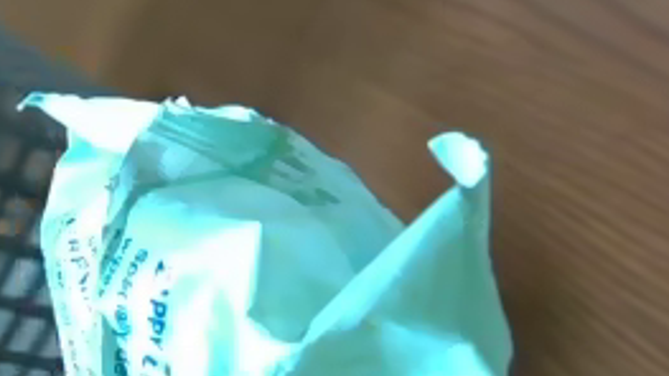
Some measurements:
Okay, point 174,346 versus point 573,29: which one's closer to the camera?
Point 174,346 is nearer.
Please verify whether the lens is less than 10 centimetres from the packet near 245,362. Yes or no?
Yes.
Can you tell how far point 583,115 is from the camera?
Estimated at 39.2 centimetres.
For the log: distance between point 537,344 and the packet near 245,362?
31.1 centimetres or so.
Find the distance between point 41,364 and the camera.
It's roughly 51.2 centimetres from the lens.
